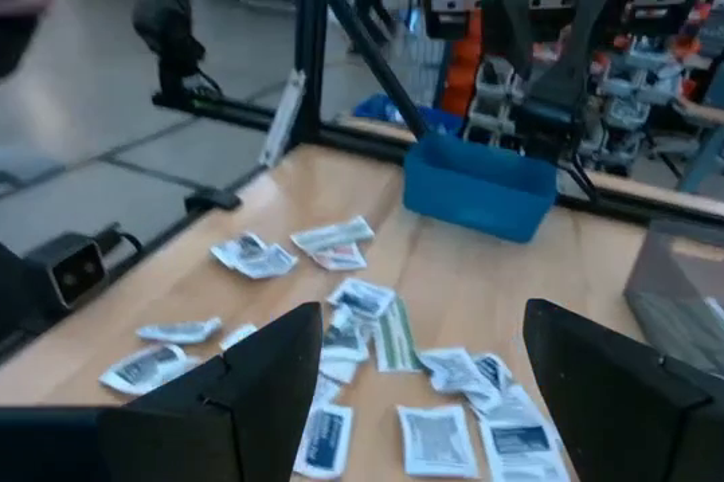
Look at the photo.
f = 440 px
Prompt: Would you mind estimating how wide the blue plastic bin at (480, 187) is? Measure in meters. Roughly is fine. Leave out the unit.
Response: 0.17

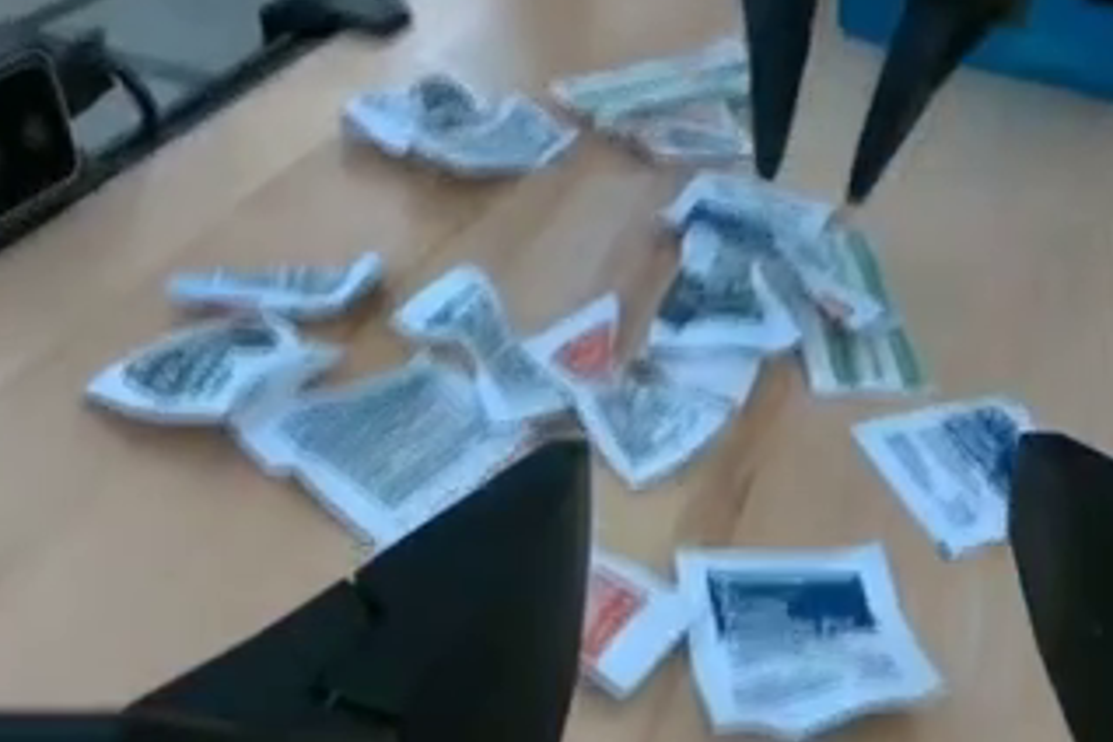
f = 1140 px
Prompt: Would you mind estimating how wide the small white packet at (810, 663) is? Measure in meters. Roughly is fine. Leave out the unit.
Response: 0.05

